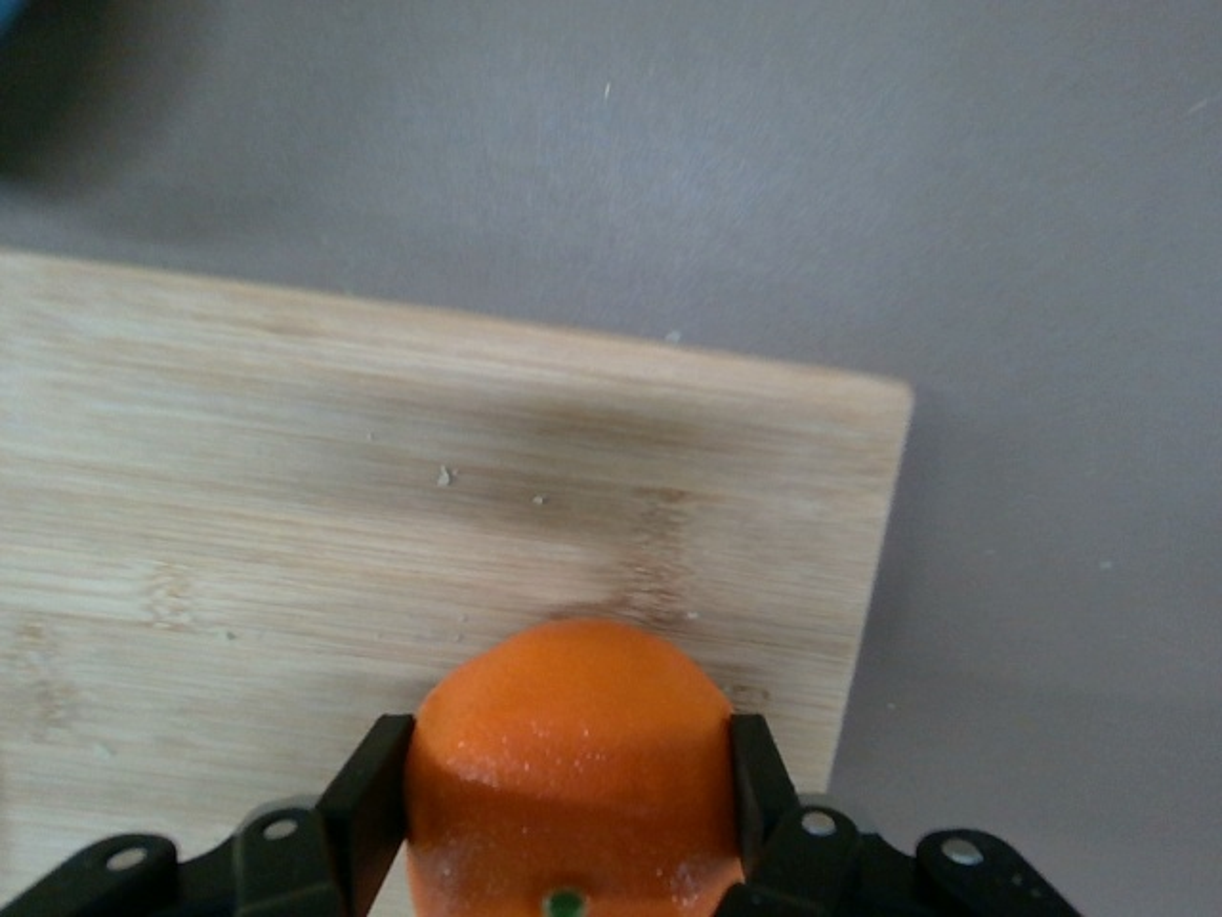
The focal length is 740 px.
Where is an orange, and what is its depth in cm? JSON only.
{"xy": [569, 788], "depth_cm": 13.0}
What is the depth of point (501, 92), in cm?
17.8
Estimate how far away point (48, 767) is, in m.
0.198
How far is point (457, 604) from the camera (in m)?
0.189
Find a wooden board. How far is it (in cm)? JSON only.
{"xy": [243, 568], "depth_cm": 18.7}
